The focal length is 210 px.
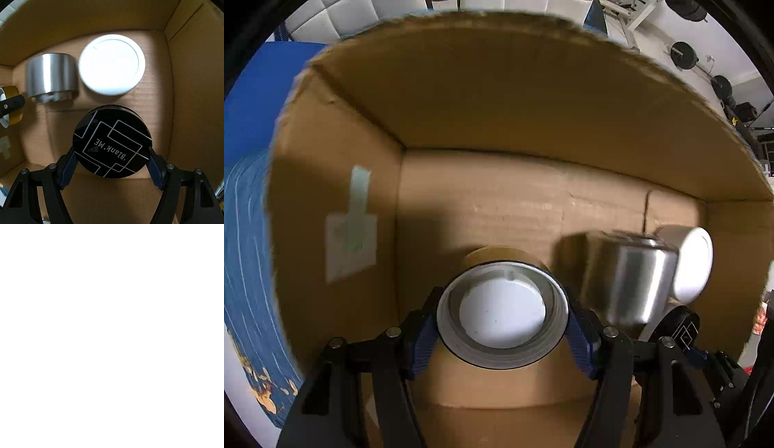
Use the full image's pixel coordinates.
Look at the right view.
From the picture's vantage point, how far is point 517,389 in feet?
0.53

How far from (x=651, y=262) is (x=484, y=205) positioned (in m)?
0.11

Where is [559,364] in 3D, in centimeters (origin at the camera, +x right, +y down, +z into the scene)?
(5.4, 12.0, 16.1)

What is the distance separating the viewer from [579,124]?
8.8 centimetres

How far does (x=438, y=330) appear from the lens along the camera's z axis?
93 mm

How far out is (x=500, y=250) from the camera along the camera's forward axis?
10.5 cm

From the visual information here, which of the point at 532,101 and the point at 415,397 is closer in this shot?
the point at 532,101

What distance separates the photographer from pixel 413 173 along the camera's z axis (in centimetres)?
13.4

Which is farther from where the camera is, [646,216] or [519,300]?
[646,216]

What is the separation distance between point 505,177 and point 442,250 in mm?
65

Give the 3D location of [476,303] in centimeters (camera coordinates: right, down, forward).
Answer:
(-1.1, 3.4, 9.8)

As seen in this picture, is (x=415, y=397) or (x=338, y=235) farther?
(x=415, y=397)

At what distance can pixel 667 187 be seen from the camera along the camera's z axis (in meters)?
0.15

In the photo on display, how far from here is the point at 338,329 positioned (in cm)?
7.0

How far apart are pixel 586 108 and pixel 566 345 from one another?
17.5 centimetres

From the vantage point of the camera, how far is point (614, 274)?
10.3 cm

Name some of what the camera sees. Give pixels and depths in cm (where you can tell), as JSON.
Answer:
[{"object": "taped label", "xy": [352, 238], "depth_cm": 8.4}, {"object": "gold cylindrical jar", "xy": [502, 311], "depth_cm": 10.0}, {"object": "cardboard box", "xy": [499, 104], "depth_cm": 7.8}, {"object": "cup", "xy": [633, 276], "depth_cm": 9.6}, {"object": "blue patterned cloth", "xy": [244, 241]}]

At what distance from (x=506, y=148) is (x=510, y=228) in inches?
2.10
